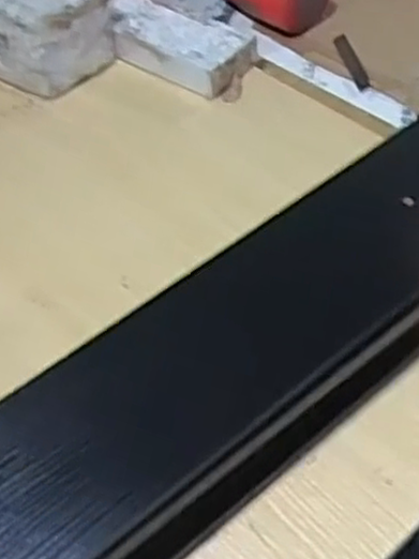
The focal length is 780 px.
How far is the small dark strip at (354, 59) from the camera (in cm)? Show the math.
Edge pixels: (337, 35), (366, 89)
True span ≈ 6.7 cm
Apparent span = sqrt((366 - 337)^2 + (89 - 35)^2) = 61 px
Depth = focal length * true span / apparent span = 780 * 6.7 / 61 = 85.7 cm
